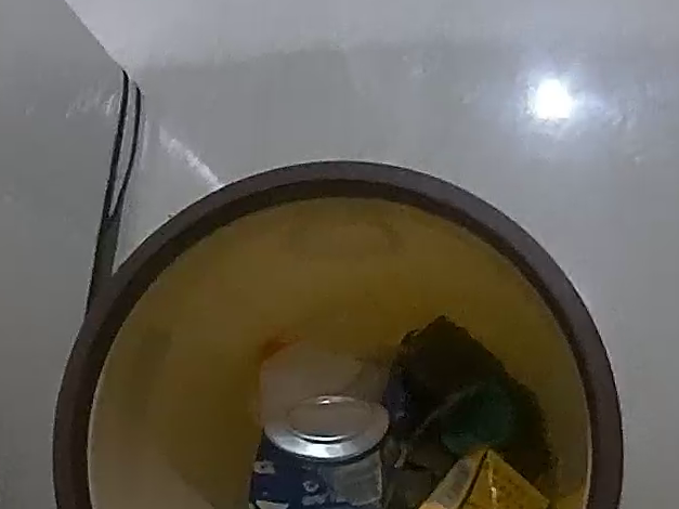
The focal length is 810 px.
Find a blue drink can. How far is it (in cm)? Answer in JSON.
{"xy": [316, 493], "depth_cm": 44.7}
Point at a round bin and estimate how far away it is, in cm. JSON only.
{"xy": [347, 258], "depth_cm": 43.9}
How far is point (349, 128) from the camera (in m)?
0.654
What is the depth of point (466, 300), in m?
0.471
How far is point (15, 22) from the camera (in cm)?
47.5
